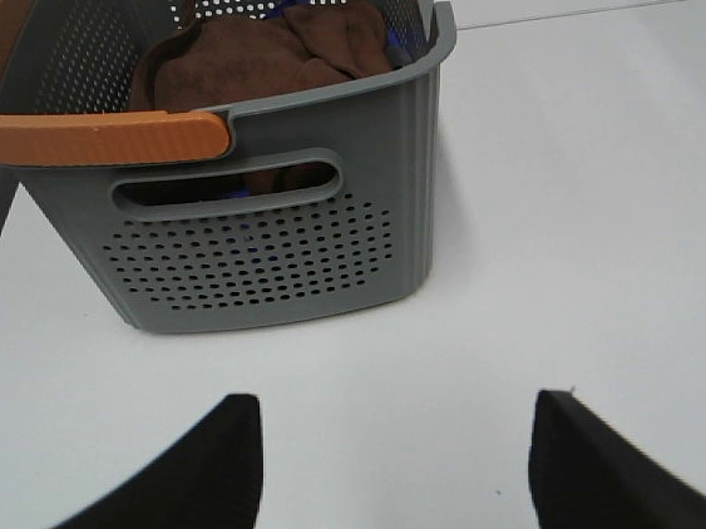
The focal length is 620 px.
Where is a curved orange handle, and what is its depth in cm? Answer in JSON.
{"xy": [109, 137], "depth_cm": 28.9}
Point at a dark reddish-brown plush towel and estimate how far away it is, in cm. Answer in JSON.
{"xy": [247, 57], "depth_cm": 43.3}
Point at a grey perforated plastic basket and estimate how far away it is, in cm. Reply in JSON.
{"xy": [272, 263], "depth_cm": 38.1}
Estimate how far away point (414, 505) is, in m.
0.355
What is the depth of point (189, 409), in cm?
40.3
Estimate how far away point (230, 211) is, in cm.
33.9
